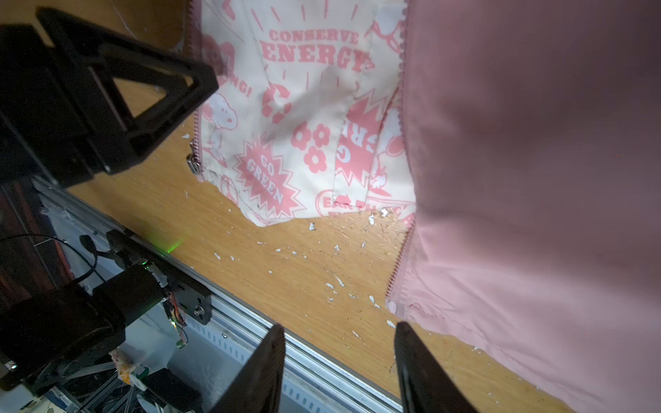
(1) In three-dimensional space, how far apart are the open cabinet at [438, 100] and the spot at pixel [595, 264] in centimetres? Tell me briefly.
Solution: I can't spot any open cabinet.
(2) depth of the spot at pixel [550, 323]
I need it in centimetres. Tell me briefly.
Solution: 13 cm or so.
(3) If I drew a straight line from the metal zipper slider at [193, 165] to the spot at pixel [361, 375], how long would it be in centimetres? Tell me briefly.
Solution: Just about 28 cm.
